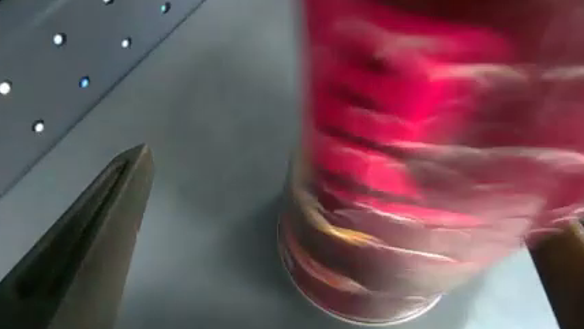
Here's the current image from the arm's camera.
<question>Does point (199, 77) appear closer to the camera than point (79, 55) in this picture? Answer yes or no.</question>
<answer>no</answer>
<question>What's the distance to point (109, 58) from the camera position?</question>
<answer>approx. 17.8 cm</answer>
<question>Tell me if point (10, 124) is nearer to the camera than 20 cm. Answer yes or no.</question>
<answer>yes</answer>
